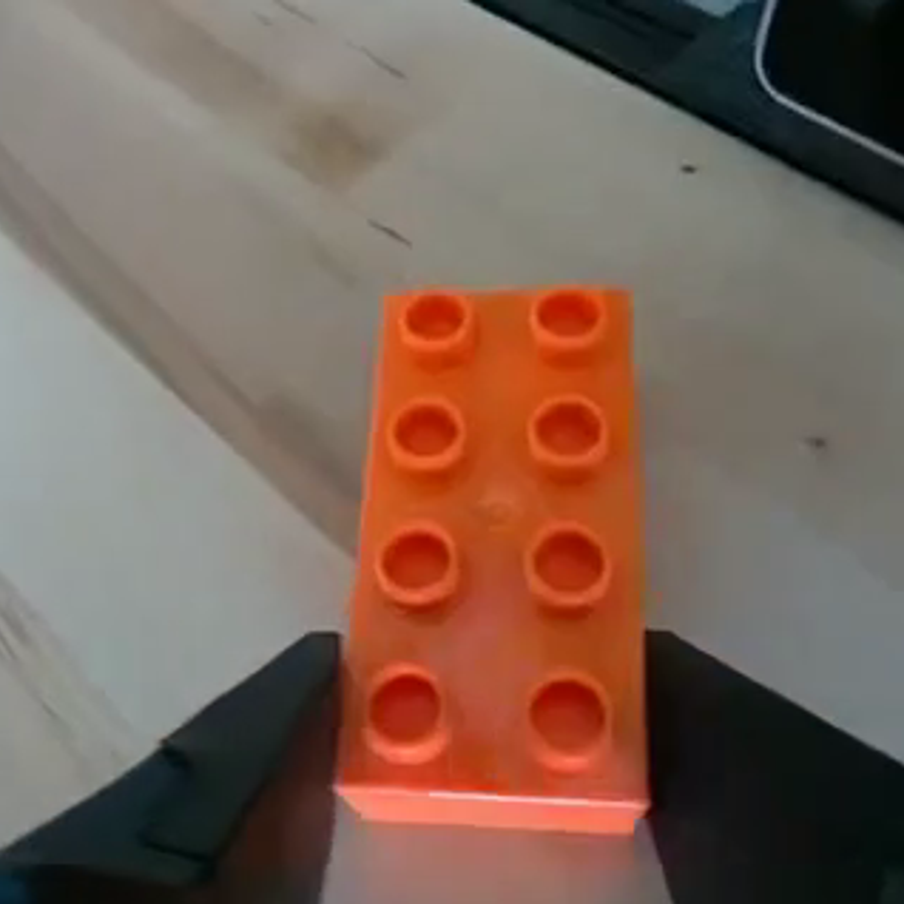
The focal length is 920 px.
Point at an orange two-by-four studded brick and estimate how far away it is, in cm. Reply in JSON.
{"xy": [493, 652], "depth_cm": 9.9}
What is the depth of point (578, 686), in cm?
9.5
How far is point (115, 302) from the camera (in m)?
0.157
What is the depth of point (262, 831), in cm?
6.5
